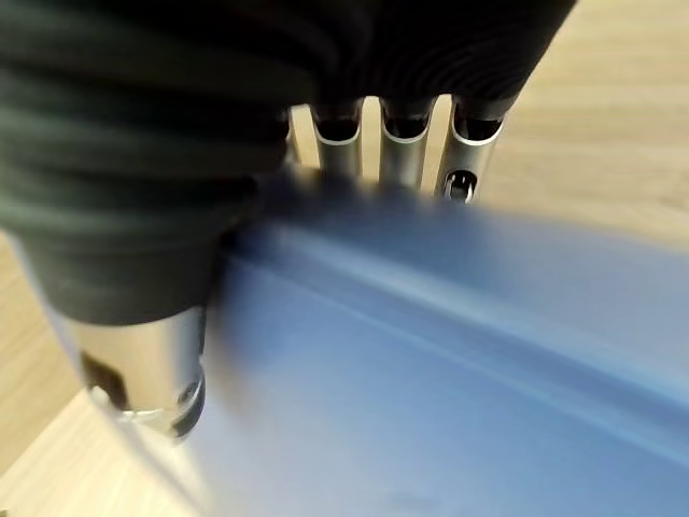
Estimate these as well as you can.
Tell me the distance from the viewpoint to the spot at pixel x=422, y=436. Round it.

Estimated at 0.09 meters.

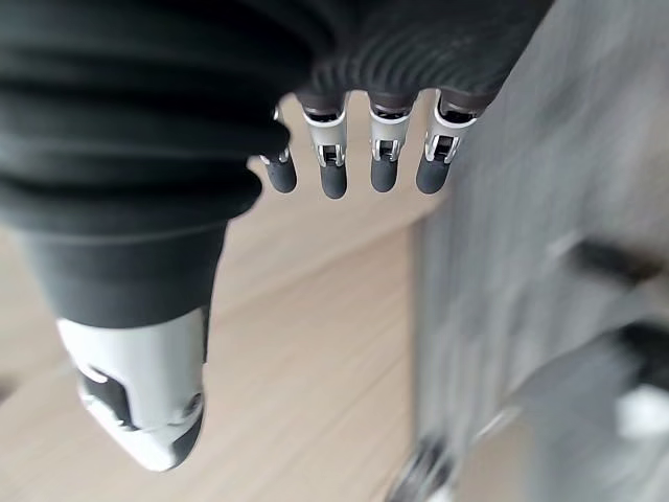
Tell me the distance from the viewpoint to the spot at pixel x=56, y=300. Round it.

Estimated at 0.06 meters.

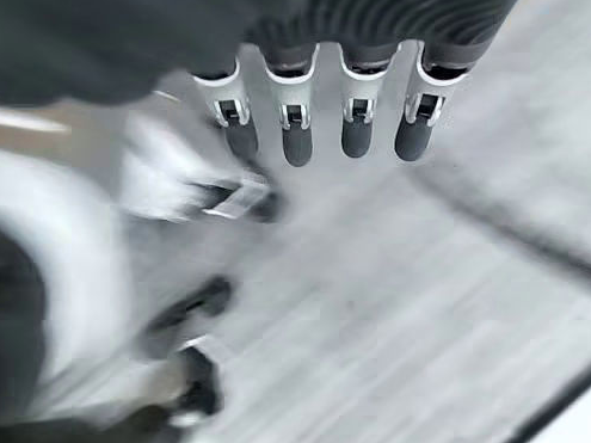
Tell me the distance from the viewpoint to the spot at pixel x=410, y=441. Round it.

Estimated at 0.82 meters.

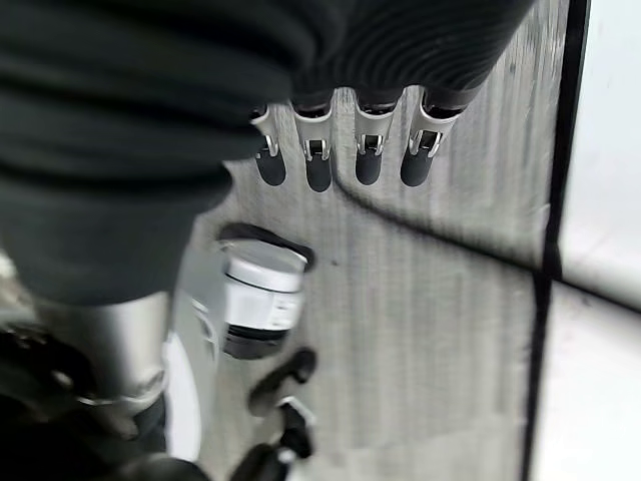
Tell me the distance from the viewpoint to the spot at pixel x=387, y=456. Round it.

Estimated at 0.83 meters.

